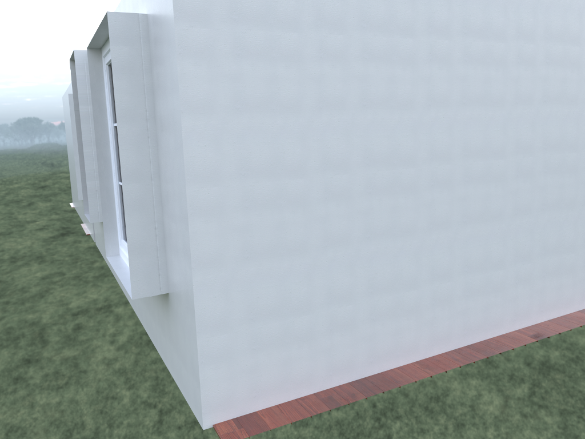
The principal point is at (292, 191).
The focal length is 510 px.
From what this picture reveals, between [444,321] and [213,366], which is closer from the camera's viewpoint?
[213,366]

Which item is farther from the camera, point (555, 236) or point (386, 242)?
point (555, 236)

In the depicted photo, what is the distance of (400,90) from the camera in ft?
11.9

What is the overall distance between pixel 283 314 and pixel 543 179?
2.65 m

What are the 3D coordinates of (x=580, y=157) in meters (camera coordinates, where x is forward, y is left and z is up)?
(4.62, -2.63, 0.31)

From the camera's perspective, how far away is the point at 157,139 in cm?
356

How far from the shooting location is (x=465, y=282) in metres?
4.11

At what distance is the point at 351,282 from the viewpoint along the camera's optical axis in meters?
3.60

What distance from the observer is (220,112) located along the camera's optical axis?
305 centimetres

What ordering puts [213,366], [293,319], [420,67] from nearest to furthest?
[213,366], [293,319], [420,67]

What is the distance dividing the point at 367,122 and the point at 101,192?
275 centimetres

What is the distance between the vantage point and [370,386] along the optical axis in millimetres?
3593

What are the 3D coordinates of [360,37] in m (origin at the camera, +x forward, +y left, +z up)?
(3.45, -0.46, 1.05)

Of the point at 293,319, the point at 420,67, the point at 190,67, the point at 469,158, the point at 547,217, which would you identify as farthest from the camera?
the point at 547,217

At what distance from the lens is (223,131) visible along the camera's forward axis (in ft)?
10.1

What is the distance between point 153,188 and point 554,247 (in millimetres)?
3533

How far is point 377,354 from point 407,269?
0.66m

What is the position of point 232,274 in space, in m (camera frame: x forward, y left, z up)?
(3.18, 0.38, -0.52)

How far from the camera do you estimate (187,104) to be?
296 centimetres

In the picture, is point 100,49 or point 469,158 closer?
point 469,158

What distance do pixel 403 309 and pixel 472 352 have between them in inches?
29.6

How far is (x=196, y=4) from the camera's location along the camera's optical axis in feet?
9.61

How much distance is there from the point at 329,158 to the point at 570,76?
2.56 m
